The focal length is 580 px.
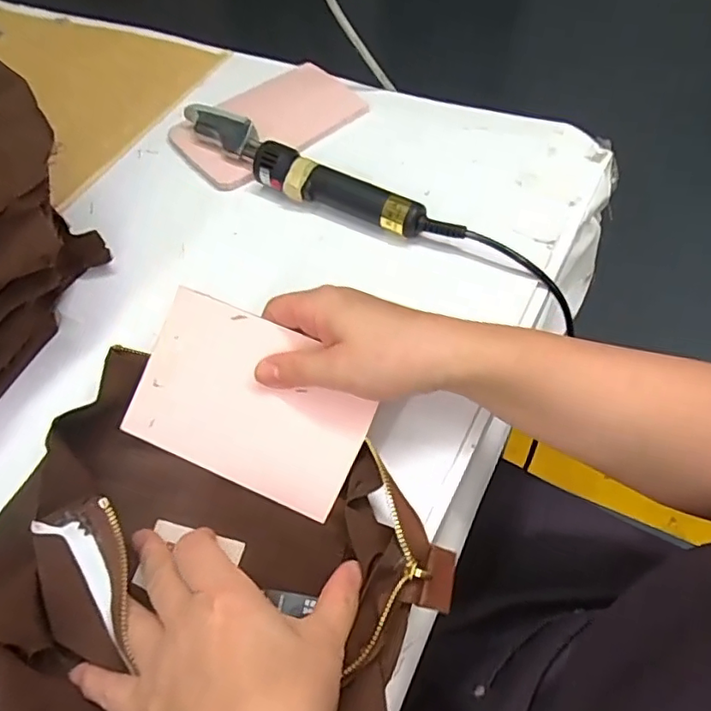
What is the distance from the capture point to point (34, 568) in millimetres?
323

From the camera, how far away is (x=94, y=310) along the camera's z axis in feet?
1.532

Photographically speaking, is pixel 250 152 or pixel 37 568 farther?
pixel 250 152

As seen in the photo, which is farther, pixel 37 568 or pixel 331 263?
pixel 331 263

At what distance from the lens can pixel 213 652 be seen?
0.258 m

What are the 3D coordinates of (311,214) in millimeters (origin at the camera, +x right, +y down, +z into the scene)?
(-39, -123, 507)

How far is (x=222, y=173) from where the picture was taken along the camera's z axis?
535 millimetres

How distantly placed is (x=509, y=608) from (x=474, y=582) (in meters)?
0.034

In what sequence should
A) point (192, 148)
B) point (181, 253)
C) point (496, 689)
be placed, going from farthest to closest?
point (192, 148)
point (181, 253)
point (496, 689)

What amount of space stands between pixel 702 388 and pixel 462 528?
0.188 metres

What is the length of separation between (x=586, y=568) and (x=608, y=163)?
0.363 metres

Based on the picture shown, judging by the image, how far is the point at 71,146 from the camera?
1.994 ft

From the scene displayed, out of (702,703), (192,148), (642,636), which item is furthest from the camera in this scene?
(192,148)

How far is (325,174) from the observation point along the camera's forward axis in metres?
0.494

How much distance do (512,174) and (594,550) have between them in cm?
34.2

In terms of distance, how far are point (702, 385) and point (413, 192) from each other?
29.4cm

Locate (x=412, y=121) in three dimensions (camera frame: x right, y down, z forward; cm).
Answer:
(5.6, -23.0, 56.9)

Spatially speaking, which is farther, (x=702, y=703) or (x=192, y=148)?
(x=192, y=148)

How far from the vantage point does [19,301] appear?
39.6 cm

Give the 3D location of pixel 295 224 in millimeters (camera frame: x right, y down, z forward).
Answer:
(-52, -115, 508)

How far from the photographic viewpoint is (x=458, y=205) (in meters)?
0.501

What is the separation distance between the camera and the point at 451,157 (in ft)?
1.764

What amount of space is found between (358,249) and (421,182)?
0.303 feet
